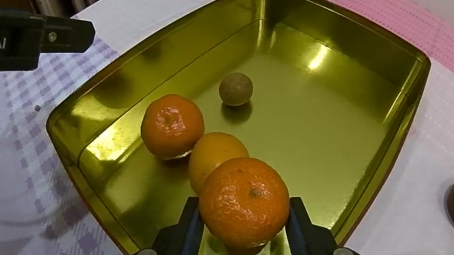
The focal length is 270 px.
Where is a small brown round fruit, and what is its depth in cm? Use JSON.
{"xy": [235, 88], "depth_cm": 18.8}
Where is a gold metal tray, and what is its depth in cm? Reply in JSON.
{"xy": [397, 142], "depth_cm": 13.3}
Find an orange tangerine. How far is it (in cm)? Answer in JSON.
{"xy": [244, 199], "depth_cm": 10.1}
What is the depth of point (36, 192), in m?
0.161
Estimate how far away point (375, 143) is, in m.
0.182
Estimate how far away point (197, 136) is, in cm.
16.3
